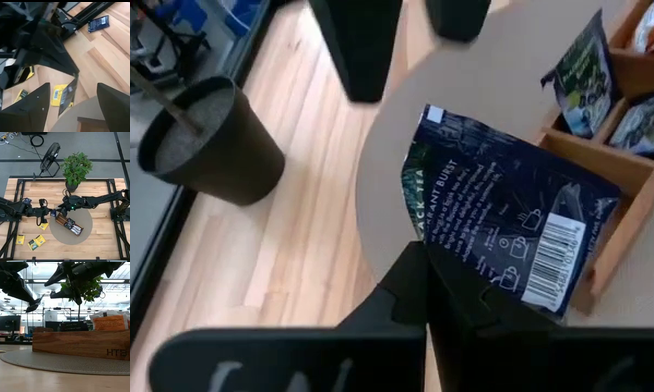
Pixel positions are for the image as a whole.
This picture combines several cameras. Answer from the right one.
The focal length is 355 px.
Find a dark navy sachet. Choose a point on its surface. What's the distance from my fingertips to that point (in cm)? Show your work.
Where the fingertips would meet: pixel (426, 260), depth ≈ 11.0 cm
Dark navy sachet: pixel (500, 235), depth ≈ 11.0 cm
Forward = object depth − fingertip depth = 11.0 − 11.0 = 0.0 cm
Right of the fingertips ≈ 2.3 cm
Down from the fingertips ≈ -0.8 cm
Distance = √(forward² + right² + down²) = √(0.0² + 2.3² + (-0.8)²) = 2.4 cm
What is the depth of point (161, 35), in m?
2.533
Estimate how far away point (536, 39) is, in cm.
34.1
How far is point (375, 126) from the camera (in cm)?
37.0
